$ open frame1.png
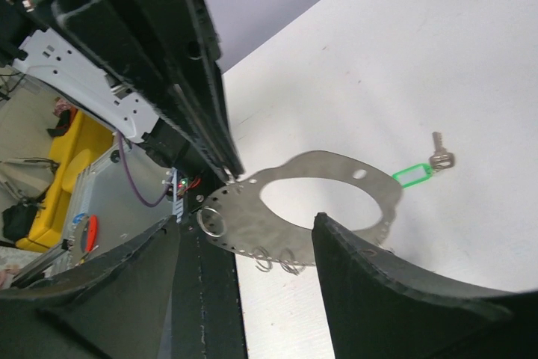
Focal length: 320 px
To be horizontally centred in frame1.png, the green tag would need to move left.
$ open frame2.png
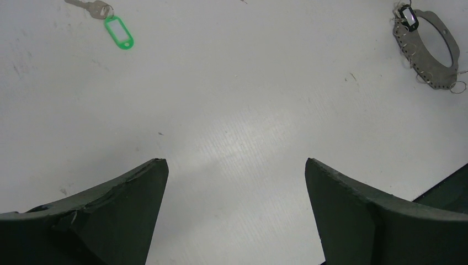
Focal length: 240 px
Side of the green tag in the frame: left.
